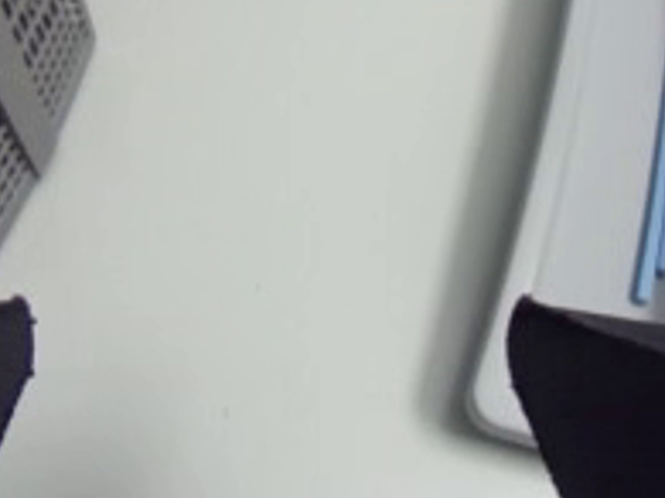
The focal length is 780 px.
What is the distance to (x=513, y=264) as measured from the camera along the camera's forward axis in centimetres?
26.4

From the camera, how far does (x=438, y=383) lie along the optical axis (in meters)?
0.287

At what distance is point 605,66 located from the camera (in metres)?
0.350

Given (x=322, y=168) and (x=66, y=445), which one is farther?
(x=322, y=168)

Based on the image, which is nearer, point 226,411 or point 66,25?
point 226,411

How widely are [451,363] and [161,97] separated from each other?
0.171 meters

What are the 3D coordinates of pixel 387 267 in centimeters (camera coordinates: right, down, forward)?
(2.1, 0.8, 30.5)

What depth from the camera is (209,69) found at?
344mm

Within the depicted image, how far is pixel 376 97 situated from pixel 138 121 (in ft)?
0.350

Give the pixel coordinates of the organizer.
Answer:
(574, 162)

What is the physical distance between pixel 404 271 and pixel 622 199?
0.334ft

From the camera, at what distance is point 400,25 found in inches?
14.10

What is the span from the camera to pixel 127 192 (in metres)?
0.316

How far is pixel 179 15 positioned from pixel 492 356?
0.221 metres

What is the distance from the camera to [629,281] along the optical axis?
0.993 ft

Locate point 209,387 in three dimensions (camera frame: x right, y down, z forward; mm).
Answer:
(-45, 52, 283)

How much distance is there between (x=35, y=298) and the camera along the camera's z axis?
29.5cm

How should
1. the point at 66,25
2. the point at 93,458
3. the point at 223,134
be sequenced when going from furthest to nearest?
the point at 223,134 > the point at 66,25 > the point at 93,458
